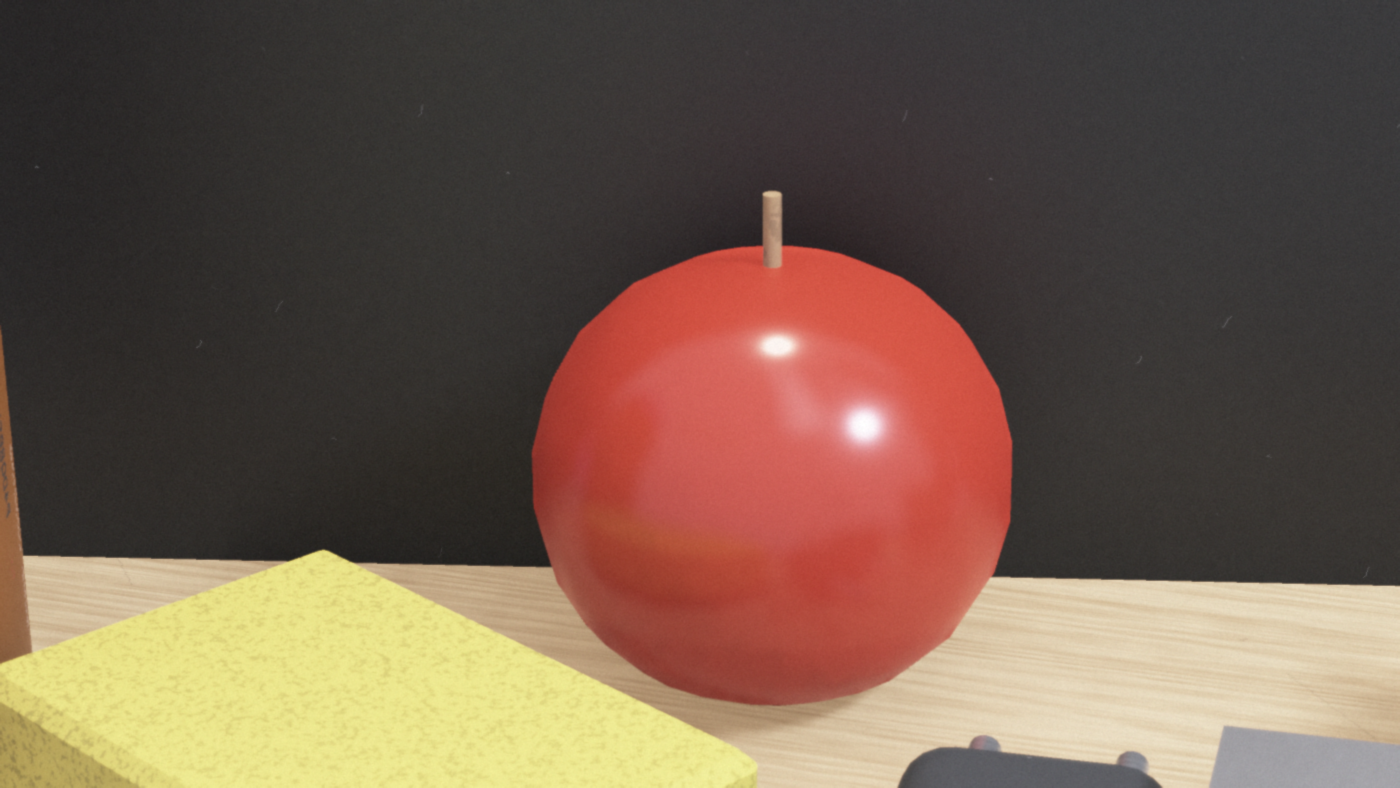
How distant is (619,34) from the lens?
0.44 m

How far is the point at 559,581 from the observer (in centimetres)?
42.1

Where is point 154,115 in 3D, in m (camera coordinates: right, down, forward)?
(-0.081, -0.041, 0.451)

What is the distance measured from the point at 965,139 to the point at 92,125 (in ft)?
0.43

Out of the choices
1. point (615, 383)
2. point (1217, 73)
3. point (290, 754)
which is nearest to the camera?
point (290, 754)

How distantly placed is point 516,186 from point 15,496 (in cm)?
9.4

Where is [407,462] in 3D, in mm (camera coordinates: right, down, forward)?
(-45, 11, 468)

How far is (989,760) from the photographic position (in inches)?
14.47

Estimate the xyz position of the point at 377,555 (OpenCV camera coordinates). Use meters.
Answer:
(-0.050, 0.025, 0.474)

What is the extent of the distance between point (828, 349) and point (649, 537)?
34 millimetres

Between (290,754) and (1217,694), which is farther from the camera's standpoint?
(1217,694)

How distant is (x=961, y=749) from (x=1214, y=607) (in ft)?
0.32

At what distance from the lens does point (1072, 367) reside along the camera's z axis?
1.492 ft

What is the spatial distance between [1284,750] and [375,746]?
4.20 inches

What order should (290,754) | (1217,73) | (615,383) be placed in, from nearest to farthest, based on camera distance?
(290,754) < (615,383) < (1217,73)

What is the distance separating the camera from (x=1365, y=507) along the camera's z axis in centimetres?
45.9

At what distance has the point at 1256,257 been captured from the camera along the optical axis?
17.57 inches

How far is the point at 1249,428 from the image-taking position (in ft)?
1.50

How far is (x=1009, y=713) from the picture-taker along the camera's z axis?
1.395 feet

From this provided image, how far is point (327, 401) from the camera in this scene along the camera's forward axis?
46.6cm

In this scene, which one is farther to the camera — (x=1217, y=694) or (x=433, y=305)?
(x=433, y=305)

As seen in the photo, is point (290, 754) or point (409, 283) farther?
point (409, 283)

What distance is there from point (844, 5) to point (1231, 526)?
100 millimetres
